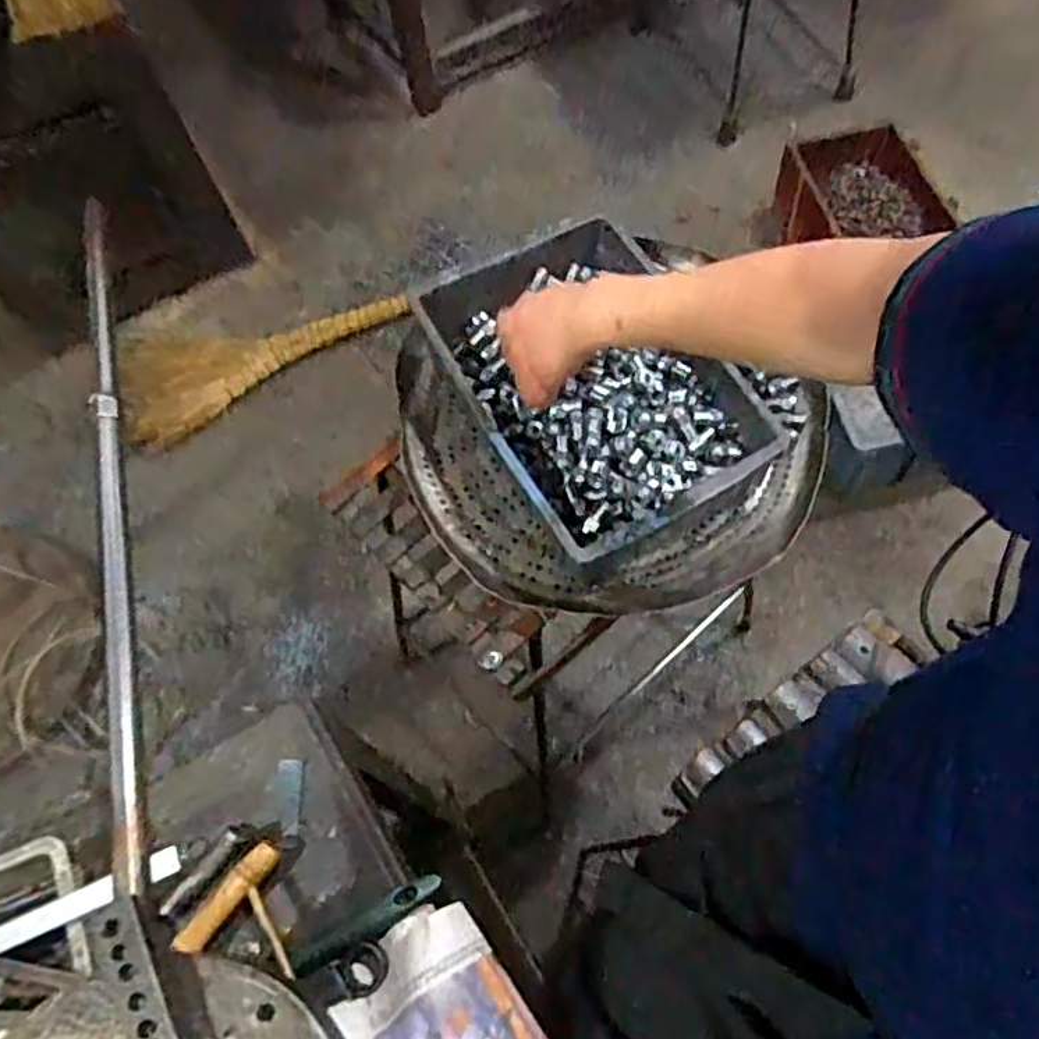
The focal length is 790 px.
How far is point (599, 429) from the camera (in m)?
0.645
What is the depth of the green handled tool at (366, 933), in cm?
50.1
